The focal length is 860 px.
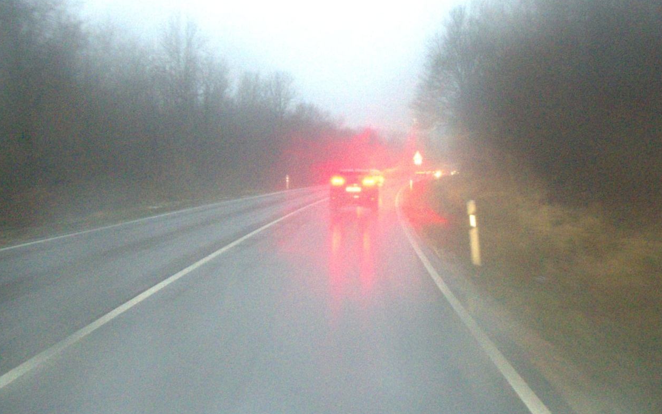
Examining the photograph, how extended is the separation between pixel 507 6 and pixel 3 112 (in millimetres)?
20526

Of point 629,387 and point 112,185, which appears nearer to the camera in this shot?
point 629,387

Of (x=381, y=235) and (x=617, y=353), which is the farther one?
(x=381, y=235)

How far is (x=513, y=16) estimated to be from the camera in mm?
28665

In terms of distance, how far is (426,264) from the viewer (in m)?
14.4

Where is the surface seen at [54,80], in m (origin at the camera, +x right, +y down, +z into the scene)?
(-10.43, -4.54, 32.30)

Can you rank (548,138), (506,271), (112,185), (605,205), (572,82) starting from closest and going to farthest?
(506,271)
(605,205)
(572,82)
(548,138)
(112,185)

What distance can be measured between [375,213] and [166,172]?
25961 mm

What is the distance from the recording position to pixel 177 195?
50.2 metres

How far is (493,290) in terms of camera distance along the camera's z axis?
11405 millimetres

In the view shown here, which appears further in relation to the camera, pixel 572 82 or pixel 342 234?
pixel 342 234

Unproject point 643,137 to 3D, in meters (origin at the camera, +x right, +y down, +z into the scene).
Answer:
(6.89, -1.46, 18.65)

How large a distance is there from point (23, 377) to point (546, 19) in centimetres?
2161

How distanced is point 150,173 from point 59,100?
2055cm

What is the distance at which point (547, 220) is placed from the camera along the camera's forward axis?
67.3 ft

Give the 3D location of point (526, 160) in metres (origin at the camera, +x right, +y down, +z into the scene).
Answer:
(7.56, -1.72, 32.82)

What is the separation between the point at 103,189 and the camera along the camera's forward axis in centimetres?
4245

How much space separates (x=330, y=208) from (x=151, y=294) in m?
19.7

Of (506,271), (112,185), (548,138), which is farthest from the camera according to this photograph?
(112,185)

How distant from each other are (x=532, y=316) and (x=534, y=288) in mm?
2627

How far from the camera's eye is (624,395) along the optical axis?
634 cm

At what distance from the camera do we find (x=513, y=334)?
876 centimetres

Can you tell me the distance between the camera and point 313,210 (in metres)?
29.9
